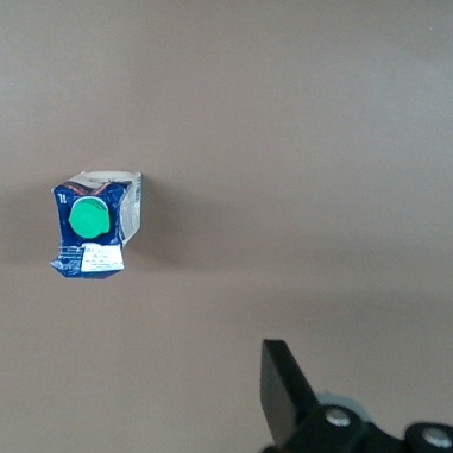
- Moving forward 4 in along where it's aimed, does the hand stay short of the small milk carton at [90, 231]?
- yes
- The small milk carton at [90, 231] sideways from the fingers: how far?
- For the fingers to line up with the small milk carton at [90, 231], the hand should shift 1.8 in left.
